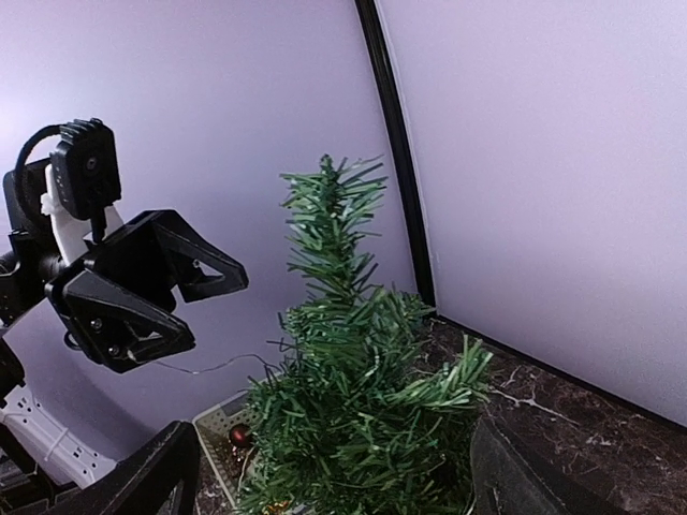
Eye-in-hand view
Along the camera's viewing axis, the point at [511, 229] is 623 millimetres out.
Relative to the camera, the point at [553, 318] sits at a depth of 597 millimetres.
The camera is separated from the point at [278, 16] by 593 millimetres.
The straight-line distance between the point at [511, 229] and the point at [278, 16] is 595 millimetres.
